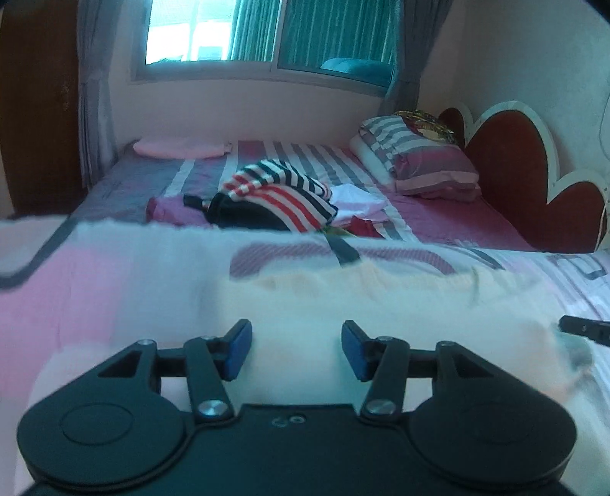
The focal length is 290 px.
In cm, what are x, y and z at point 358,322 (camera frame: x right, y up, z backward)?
(4.4, -6.0, -22.4)

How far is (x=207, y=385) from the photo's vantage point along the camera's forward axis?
70mm

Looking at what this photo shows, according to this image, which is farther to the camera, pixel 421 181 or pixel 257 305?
pixel 421 181

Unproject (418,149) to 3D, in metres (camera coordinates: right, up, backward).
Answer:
(0.536, 0.468, -1.231)

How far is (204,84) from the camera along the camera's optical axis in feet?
4.60

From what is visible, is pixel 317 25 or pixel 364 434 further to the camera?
pixel 317 25

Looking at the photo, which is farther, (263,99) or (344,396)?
(263,99)

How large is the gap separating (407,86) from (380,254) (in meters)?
1.77

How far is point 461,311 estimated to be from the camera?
0.25 metres

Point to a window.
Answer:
(266, 32)

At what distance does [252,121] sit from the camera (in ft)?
5.20

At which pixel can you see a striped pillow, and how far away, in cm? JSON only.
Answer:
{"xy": [424, 162], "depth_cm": 121.7}

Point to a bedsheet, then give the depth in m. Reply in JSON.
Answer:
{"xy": [439, 212], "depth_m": 1.173}

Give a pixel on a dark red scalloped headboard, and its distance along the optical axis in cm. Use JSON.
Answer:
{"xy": [508, 151], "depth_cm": 120.1}

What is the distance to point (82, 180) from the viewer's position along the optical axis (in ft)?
4.37

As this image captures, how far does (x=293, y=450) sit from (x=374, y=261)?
26.3 centimetres

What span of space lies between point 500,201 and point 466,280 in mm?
1376

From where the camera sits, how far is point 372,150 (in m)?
1.48

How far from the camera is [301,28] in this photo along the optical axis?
151.5 centimetres

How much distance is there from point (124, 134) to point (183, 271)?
168.9cm

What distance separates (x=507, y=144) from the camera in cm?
120.2
